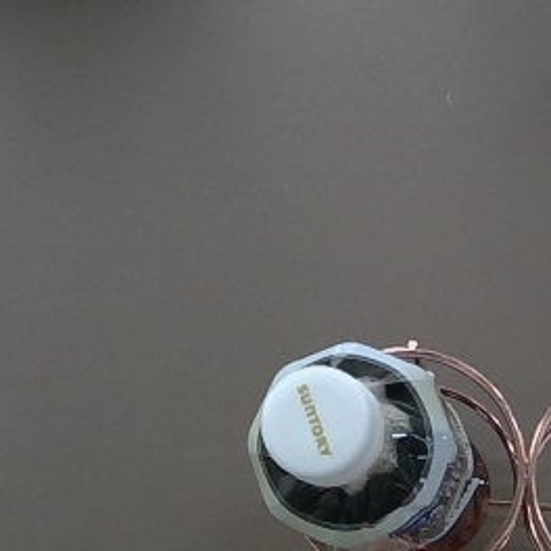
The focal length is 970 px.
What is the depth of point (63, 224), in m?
0.501
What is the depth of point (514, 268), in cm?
50.3
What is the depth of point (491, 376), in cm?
48.6
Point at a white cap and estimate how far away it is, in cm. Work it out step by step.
Pixel: (320, 422)
Opposite edges: (266, 397), (378, 453)
Size in the image = sqrt((378 - 266)^2 + (453 - 397)^2) = 125 px
Actual size: about 3.7 cm
Distance = focal length * actual size / size in the image = 970 * 3.7 / 125 = 28.7 cm
